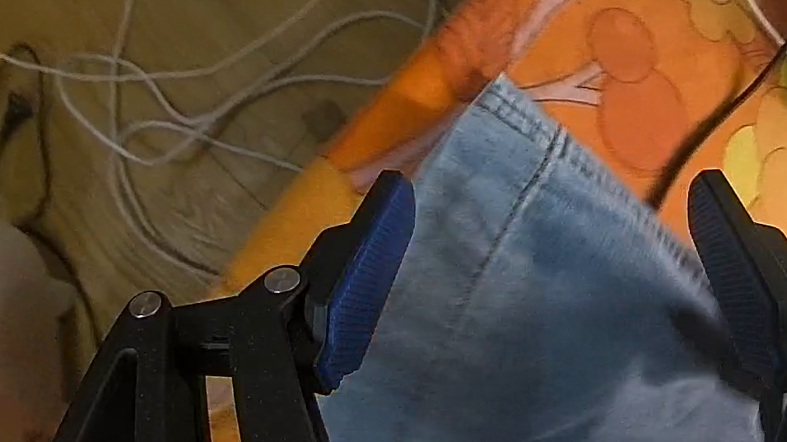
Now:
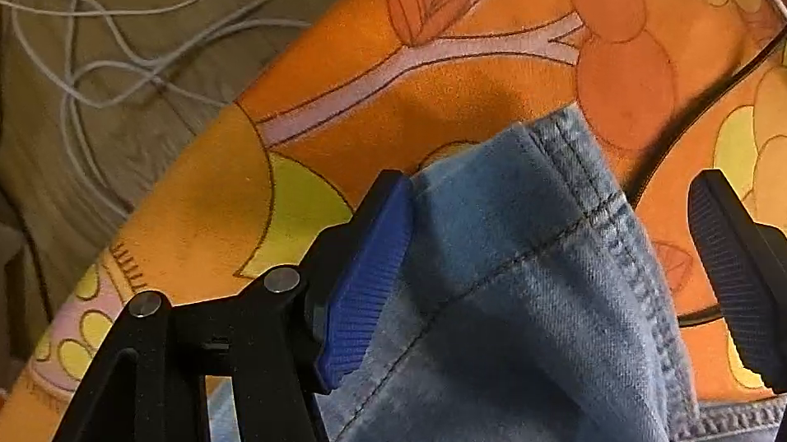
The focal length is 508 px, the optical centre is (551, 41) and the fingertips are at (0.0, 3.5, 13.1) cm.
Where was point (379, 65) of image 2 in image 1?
[438, 118]
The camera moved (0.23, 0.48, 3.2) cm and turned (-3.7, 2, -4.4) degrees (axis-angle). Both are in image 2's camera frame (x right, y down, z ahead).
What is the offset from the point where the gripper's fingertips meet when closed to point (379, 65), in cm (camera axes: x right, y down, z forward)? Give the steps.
Same point in image 1: (438, 118)
Lens distortion: too large to triangulate
Depth ≈ 12.3 cm
Right of the camera ≈ -4.4 cm
Down from the camera ≈ 0.6 cm
Offset = (right, down, depth) - fingertips = (-4.4, 0.6, 12.3) - (0.0, 3.5, 13.1) = (-4.4, -2.9, -0.8) cm
Between the fingers? no
